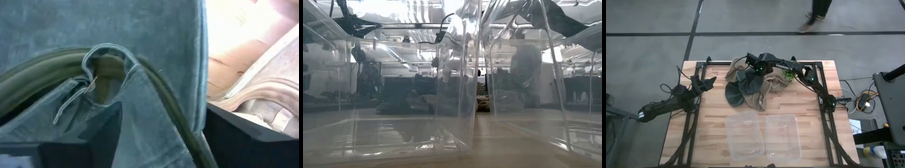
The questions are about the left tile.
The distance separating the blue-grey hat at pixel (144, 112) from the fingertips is 0.5 inches.
